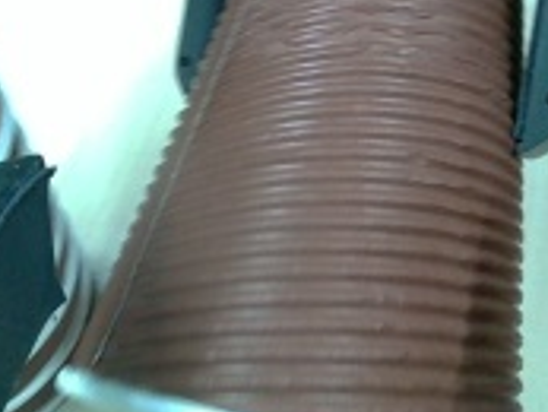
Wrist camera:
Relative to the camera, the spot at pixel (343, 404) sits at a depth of 98 mm.
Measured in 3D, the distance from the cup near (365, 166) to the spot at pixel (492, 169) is 25 mm.
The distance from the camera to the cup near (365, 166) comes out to 111 mm.
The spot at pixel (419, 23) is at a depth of 122 mm.
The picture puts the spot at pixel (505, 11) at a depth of 133 mm.
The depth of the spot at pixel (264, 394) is 98 mm.
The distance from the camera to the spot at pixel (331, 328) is 101 mm.
